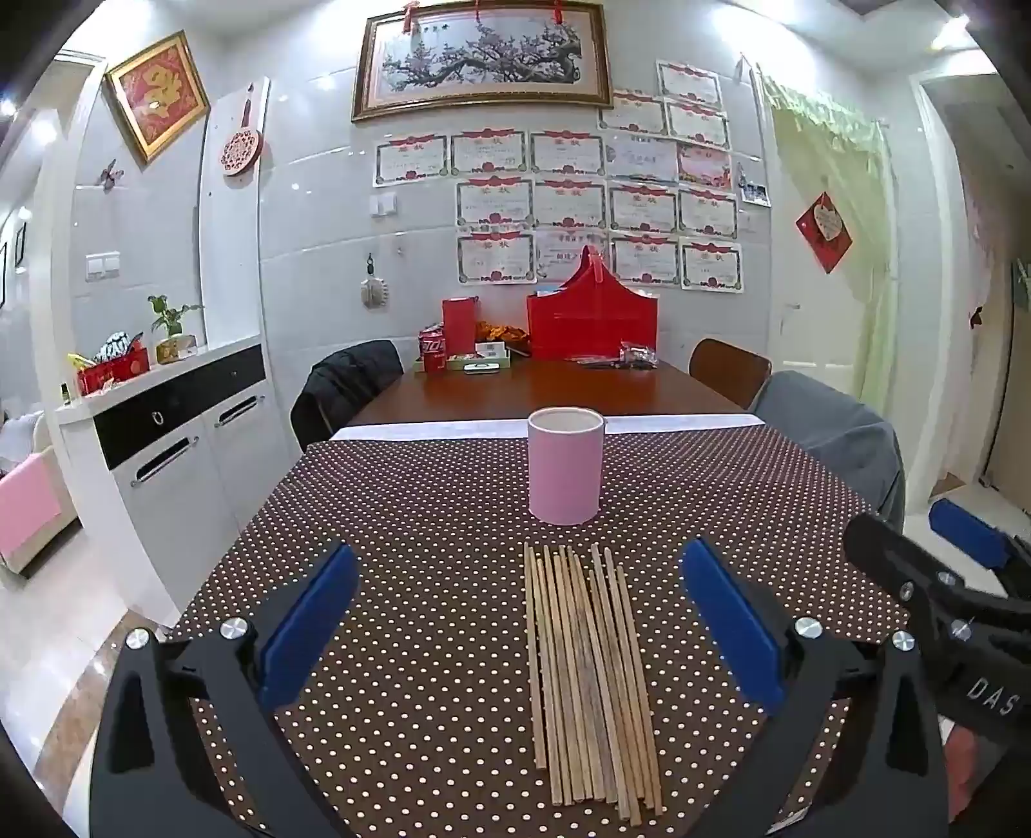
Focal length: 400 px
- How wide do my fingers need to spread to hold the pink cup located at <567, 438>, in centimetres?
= 7.6
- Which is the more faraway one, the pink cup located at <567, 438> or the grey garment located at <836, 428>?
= grey garment
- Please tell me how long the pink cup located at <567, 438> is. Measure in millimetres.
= 131
